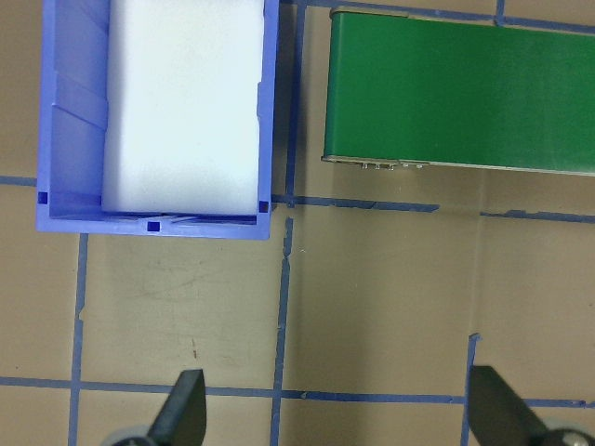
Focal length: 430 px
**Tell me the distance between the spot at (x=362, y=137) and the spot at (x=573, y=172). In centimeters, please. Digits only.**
23.1

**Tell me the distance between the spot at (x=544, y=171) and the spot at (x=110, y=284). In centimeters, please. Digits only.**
50.6

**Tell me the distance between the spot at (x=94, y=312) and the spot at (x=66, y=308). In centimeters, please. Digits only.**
3.3

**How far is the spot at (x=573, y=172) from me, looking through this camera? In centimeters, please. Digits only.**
45.9

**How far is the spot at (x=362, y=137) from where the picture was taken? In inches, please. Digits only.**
17.5

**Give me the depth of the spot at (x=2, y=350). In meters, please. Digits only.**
0.504

